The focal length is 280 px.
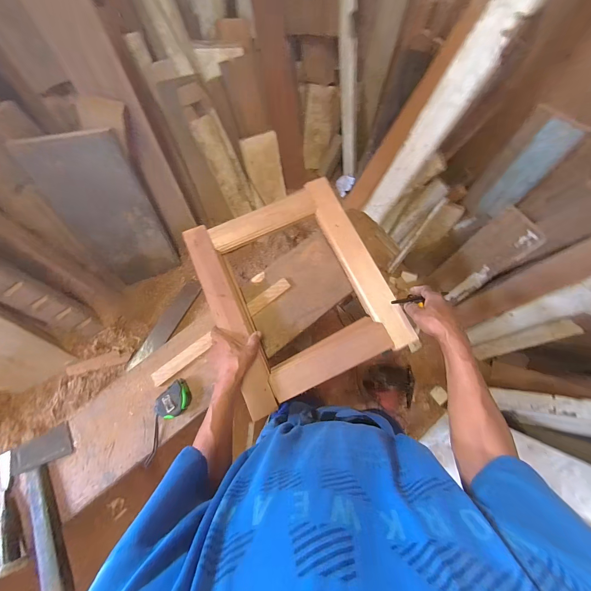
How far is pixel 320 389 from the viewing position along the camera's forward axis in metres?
1.340

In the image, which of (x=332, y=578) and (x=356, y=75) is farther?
(x=356, y=75)

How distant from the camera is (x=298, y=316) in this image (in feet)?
2.456

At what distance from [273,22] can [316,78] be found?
0.875 ft

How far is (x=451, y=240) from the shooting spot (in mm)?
1331

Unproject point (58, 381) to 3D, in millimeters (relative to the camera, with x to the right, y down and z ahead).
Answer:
(-931, 338, 1082)

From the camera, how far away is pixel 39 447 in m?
0.626

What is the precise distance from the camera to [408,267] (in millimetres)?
1472

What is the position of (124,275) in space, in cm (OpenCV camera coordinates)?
(-76.5, -8.9, 123.1)

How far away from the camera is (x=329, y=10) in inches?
42.44

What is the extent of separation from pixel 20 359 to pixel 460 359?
4.579 ft

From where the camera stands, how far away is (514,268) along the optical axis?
3.432 ft

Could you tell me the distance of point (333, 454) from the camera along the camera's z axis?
0.348 meters

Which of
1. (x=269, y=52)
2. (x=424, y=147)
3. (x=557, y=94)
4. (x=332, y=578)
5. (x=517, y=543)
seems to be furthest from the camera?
(x=269, y=52)

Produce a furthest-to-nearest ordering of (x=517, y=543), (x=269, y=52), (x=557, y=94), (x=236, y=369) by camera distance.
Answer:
(x=269, y=52) → (x=557, y=94) → (x=236, y=369) → (x=517, y=543)

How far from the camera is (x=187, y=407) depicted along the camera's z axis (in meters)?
0.667

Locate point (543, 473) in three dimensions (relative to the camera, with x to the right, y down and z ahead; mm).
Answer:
(891, 640, 989)

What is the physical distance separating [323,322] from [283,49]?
4.122ft

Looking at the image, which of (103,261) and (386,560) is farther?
(103,261)

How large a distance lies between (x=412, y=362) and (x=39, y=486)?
1.421 meters

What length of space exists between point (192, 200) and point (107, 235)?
0.417 m

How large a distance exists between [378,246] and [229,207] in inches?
31.80
